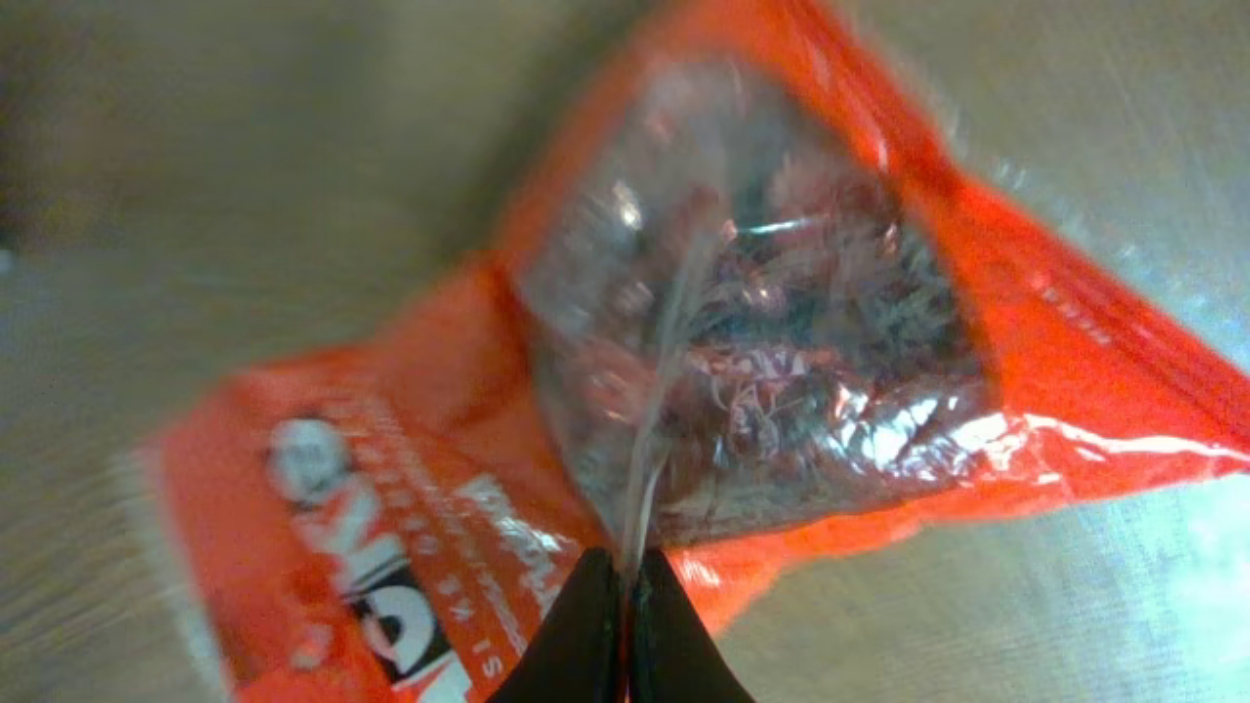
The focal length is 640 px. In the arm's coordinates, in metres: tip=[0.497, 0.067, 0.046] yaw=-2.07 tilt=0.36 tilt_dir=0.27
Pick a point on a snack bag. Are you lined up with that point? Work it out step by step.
Snack bag: pixel (770, 340)
Where the gripper would land: (665, 489)
Offset right in the image ≈ 0.019 m
Offset up in the image ≈ 0.030 m
Image right, in the arm's axes = (cos(yaw), sin(yaw)) = (cos(-2.07), sin(-2.07)) = (-0.479, -0.878)
Image up, in the arm's axes = (-sin(yaw), cos(yaw)) = (0.878, -0.479)
Move = offset right · image right + offset up · image up = 0.019 · (-0.479, -0.878) + 0.030 · (0.878, -0.479) = (0.017, -0.031) m
Goal = tip + move = (0.497, 0.067) + (0.017, -0.031) = (0.514, 0.036) m
Distance to move = √(0.017² + (-0.031)²) = 0.035 m
Lined up (within 0.02 m)? 0.035 ≥ 0.02, so no
